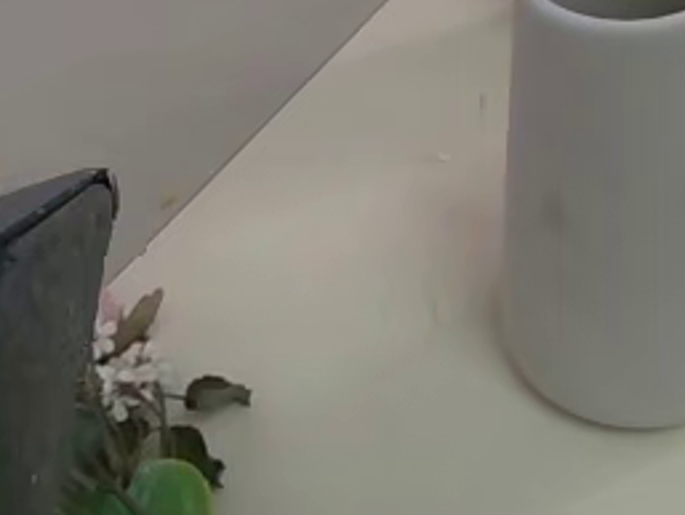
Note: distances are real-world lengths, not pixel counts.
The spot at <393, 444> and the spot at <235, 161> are 15.6cm apart.
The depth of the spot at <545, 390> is 32.2cm.
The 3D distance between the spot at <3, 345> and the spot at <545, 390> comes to 26.2cm.
